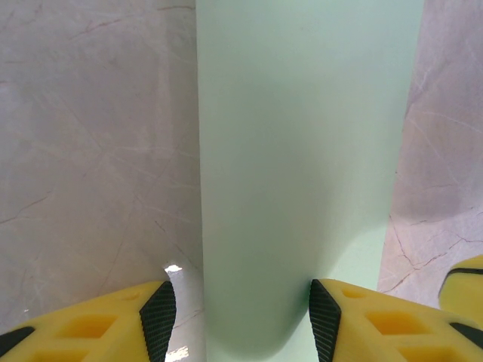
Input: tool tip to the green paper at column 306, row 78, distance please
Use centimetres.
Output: roughly 7 cm
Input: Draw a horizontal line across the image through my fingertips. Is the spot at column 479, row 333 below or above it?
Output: below
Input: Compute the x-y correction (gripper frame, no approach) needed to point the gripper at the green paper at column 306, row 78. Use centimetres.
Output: right: 2 cm, up: 6 cm
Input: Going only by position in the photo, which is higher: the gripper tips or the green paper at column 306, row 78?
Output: the green paper at column 306, row 78
